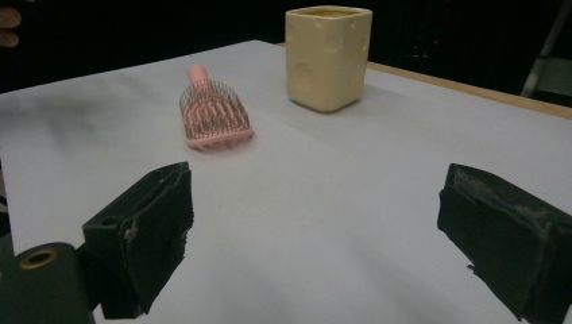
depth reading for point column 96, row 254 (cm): 6.1
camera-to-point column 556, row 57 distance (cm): 128.5
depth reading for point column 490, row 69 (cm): 144.1
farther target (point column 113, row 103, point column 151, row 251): point column 113, row 103
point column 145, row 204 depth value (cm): 6.9
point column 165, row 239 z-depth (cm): 7.5
